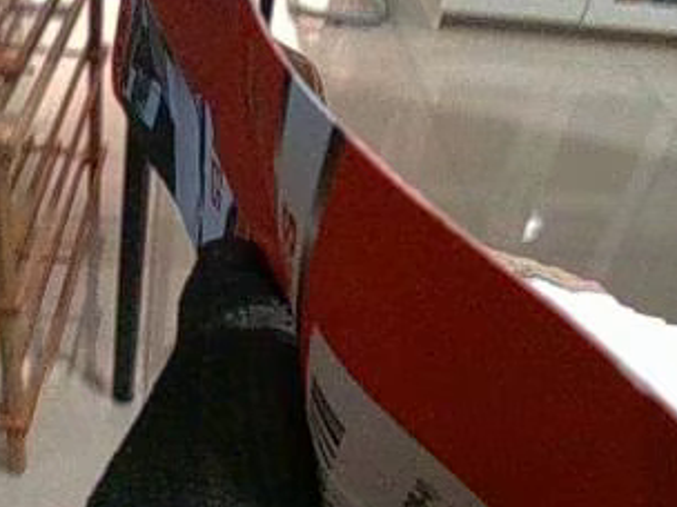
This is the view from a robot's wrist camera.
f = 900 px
Where along the depth axis is the point at <292, 470>, counting from the camera, in centimetres? Answer in JSON.
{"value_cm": 6.3}
Where along the depth axis is the point at <326, 416>, counting from the camera, in centimetres? Answer in JSON.
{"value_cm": 6.3}
Where along the depth axis is the point at <428, 501>, counting from the camera, in centimetres? Answer in JSON.
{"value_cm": 6.0}
Where along the depth axis is the point at <326, 483>, counting from the camera, in centimetres? Answer in JSON.
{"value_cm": 6.4}
Where along the depth axis is the point at <326, 430>, counting from the camera, in centimetres? Answer in JSON.
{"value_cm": 6.3}
Where along the depth axis is the point at <497, 343>, counting from the camera, in centimetres? Answer in JSON.
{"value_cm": 6.2}
Guess how far the point at <597, 492> is from the lens. Answer in centimetres. Answer in JSON.
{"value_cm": 6.0}
